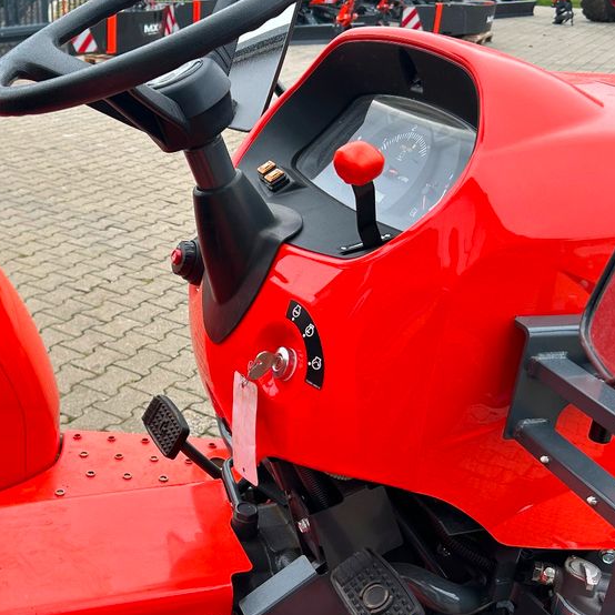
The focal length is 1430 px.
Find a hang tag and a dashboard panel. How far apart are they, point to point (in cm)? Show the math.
Hang tag: at (244, 426), depth ≈ 150.0 cm
Dashboard panel: at (373, 114), depth ≈ 157.1 cm
Offset in the image plane ≈ 36.9 cm
Depth offset = 157.1 - 150.0 = 7.1 cm
Straight-line distance = √(offset in the image plane² + depth offset²) = √(36.9² + 7.1²) = 37.6 cm
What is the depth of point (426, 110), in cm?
151.4
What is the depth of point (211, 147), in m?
1.409
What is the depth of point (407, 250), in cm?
134.4
